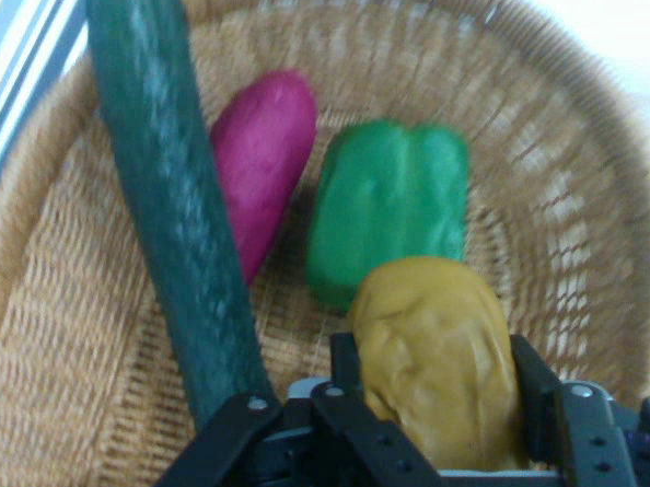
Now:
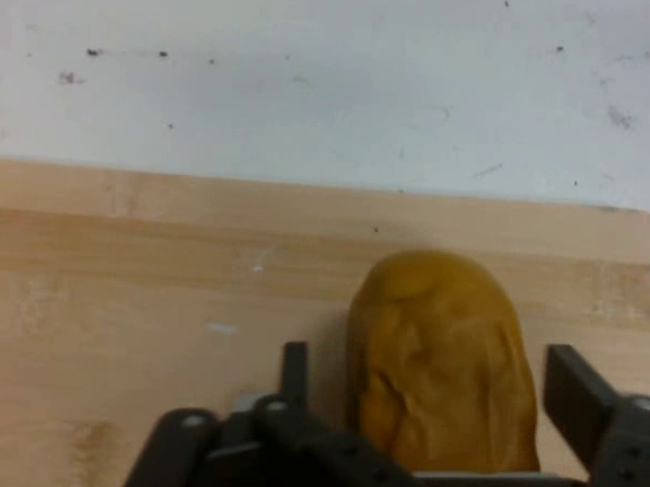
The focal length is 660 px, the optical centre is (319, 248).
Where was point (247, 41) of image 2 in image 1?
out of view
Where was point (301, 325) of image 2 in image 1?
out of view
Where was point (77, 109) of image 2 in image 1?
out of view
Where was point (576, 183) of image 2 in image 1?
out of view
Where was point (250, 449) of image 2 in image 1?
moved
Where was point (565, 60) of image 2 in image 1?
out of view
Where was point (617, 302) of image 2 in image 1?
out of view
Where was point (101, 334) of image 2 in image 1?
out of view
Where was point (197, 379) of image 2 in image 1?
out of view
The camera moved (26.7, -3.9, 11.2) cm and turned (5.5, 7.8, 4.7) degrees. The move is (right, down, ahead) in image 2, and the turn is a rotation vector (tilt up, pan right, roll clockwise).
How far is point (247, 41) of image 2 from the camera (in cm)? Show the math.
Same point in image 1: out of view, so can't triangulate
Depth ≈ 27.4 cm
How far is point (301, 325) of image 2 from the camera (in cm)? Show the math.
Same point in image 1: out of view, so can't triangulate
Depth ≈ 22.8 cm
